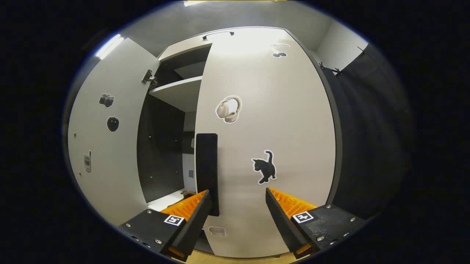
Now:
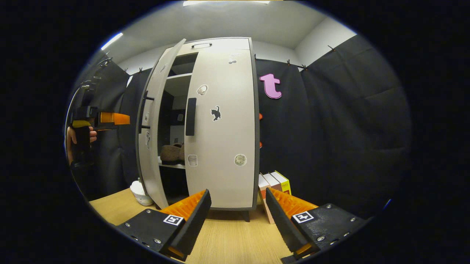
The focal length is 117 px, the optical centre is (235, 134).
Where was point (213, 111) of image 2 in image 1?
[259, 162]
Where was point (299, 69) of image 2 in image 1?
[334, 74]
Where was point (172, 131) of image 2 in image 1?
[185, 160]
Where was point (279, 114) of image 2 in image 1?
hidden
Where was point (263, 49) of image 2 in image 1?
hidden
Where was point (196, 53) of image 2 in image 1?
[209, 45]
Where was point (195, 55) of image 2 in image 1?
[207, 48]
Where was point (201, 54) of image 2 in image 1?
[217, 45]
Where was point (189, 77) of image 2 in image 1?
[201, 82]
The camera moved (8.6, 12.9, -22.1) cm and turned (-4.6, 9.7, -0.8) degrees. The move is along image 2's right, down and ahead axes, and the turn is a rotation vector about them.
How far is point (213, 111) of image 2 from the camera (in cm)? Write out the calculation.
Same point in image 1: (259, 162)
Lens distortion: too large to triangulate
Estimated depth ≈ 40.4 cm
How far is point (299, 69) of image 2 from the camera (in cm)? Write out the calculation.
Same point in image 1: (334, 74)
Lens distortion: too large to triangulate
Estimated depth ≈ 95.4 cm
